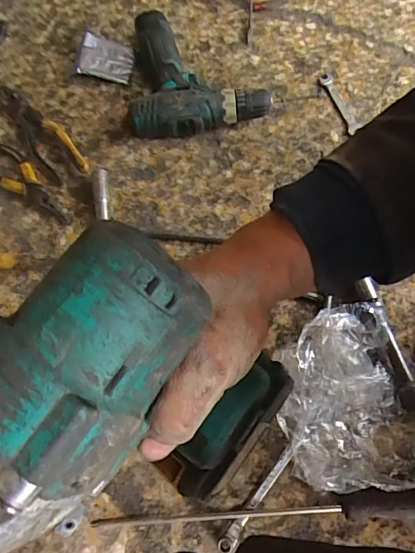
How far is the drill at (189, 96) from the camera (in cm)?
59.3
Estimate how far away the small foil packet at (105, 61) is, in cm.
61.9
